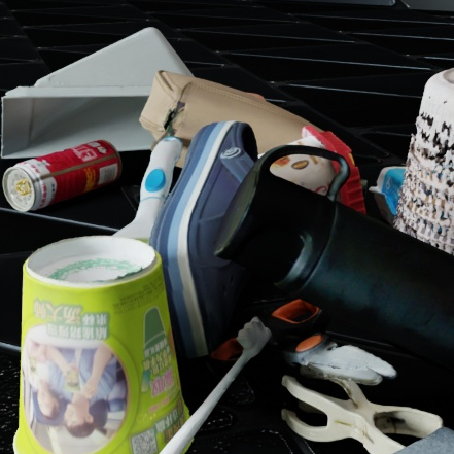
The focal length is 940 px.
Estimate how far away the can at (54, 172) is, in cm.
104.2
